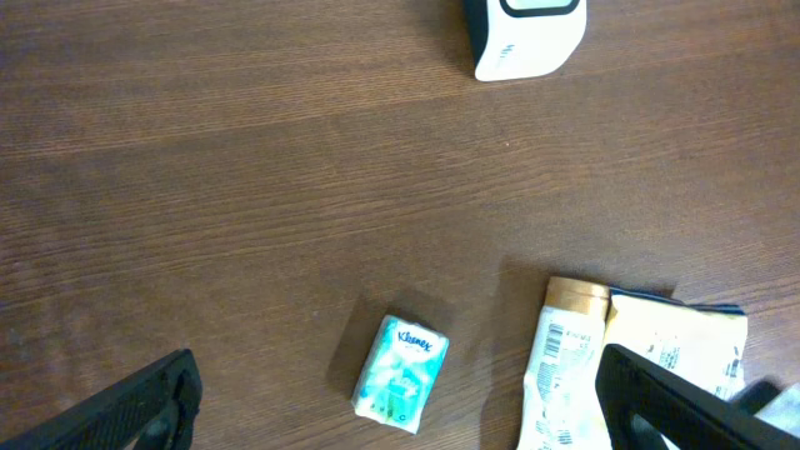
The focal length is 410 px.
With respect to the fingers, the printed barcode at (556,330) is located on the right.
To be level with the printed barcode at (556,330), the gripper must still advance 19.1 cm.
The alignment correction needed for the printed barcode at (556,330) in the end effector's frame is 12.8 cm to the right and 15.2 cm down.
